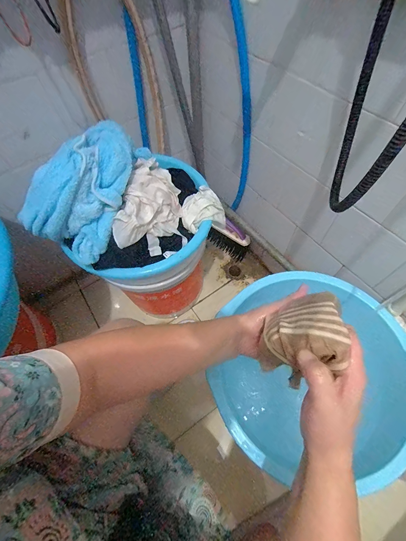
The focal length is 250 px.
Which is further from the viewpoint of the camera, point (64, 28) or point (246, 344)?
point (64, 28)

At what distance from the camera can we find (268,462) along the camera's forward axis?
0.407 meters

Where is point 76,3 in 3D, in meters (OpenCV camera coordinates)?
(-0.231, -0.487, 0.453)

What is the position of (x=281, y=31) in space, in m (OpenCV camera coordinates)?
(0.134, -0.406, 0.424)

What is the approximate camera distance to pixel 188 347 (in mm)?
325

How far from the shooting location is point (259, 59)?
0.481 meters

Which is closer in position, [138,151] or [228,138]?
[138,151]

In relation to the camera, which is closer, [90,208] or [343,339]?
[343,339]

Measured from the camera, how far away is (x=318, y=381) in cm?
21.2

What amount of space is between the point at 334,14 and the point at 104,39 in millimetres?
470

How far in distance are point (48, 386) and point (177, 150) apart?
719 mm

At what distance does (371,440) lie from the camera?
16.21 inches

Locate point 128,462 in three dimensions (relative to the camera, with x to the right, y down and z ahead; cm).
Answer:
(-11.0, 28.4, 36.9)

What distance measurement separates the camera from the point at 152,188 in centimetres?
49.2

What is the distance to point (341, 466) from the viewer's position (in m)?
0.224

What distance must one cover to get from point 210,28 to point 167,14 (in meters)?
0.100

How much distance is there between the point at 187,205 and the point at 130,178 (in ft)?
0.435

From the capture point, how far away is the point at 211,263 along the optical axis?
0.940m

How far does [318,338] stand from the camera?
234 mm

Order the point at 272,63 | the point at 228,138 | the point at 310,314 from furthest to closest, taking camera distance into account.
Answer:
1. the point at 228,138
2. the point at 272,63
3. the point at 310,314

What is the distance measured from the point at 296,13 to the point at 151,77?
1.145 ft

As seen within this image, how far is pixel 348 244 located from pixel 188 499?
56.9cm

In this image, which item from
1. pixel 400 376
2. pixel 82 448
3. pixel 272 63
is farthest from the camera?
pixel 272 63
